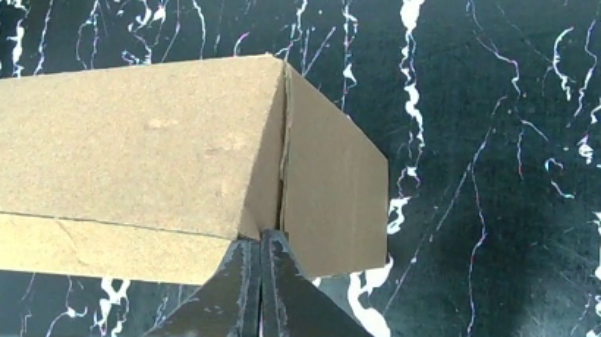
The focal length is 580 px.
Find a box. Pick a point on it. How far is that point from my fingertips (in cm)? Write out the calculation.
Where the fingertips would meet: at (259, 243), depth ≈ 14.9 cm
Box: at (122, 170), depth ≈ 15.4 cm
Forward = object depth - fingertip depth = 15.4 - 14.9 = 0.5 cm
Right of the fingertips ≈ -3.7 cm
Down from the fingertips ≈ -1.9 cm
Distance = sqrt(forward^2 + right^2 + down^2) = sqrt(0.5^2 + (-3.7)^2 + (-1.9)^2) = 4.2 cm
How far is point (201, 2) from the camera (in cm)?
39.4
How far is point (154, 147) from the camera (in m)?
0.155
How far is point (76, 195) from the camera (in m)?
0.153
